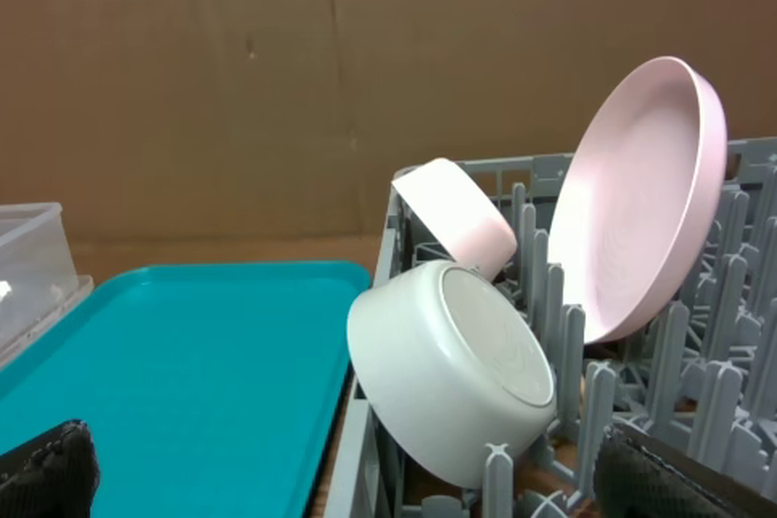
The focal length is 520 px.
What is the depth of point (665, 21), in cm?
48.5
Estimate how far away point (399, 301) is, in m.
0.247
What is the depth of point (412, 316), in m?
0.238
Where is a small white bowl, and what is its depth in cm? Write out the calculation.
Location: (452, 372)
Edges: (383, 286), (518, 452)
Size in pixels = √((518 − 383)² + (452 − 286)²) = 214 px
Real size ≈ 9.7 cm
Distance from the camera = focal length × real size ÷ size in pixels = 520 × 9.7 ÷ 214 = 23.6 cm
